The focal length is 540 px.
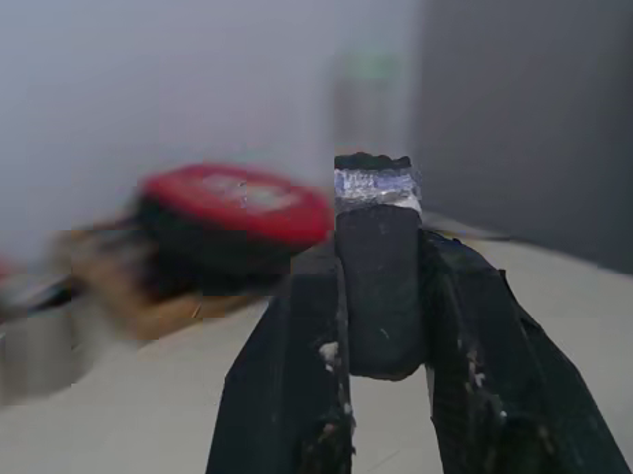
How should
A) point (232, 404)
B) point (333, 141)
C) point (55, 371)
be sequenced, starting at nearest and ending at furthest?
point (232, 404), point (55, 371), point (333, 141)

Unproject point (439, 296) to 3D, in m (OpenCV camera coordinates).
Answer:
(0.018, 0.009, 0.079)

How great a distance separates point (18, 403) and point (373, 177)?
387 millimetres

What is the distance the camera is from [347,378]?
2.51 inches

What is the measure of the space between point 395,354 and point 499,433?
24 mm

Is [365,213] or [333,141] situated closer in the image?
[365,213]

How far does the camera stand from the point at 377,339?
84mm

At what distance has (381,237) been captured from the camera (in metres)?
0.09

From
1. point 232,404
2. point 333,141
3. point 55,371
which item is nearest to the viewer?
point 232,404

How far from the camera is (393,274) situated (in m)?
0.09

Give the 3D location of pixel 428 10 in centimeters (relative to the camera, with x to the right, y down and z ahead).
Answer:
(18.9, -38.5, 88.8)

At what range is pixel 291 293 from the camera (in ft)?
0.25

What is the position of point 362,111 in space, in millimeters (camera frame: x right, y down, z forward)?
(68, -185, 788)

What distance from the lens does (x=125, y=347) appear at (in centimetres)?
45.1

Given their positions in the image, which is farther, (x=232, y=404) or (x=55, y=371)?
(x=55, y=371)

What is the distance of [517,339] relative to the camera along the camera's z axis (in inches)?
2.64

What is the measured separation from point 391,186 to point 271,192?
0.49m

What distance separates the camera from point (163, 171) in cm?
61.0

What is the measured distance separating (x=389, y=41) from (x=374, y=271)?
838 millimetres

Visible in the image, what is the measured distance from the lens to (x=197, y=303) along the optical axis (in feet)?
1.59

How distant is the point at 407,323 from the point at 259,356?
0.088 ft

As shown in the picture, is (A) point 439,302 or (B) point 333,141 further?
(B) point 333,141
